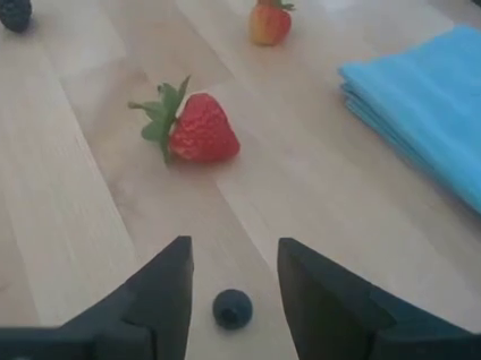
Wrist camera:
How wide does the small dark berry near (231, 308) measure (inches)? ~0.6 in.
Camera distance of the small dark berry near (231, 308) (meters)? ~0.140 m.
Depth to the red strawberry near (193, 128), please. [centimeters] ~16.1 cm.
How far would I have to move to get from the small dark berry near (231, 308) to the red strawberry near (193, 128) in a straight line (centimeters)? ~7.7 cm.
